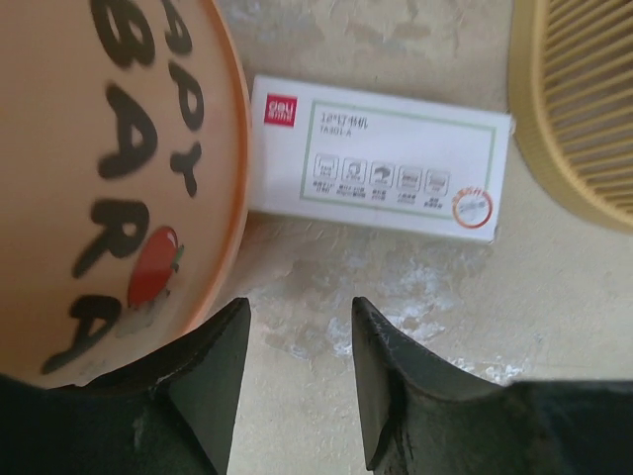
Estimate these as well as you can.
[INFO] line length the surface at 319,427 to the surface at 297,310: 6.4 cm
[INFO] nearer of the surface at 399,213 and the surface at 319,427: The surface at 399,213
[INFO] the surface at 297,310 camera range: 19.7 cm
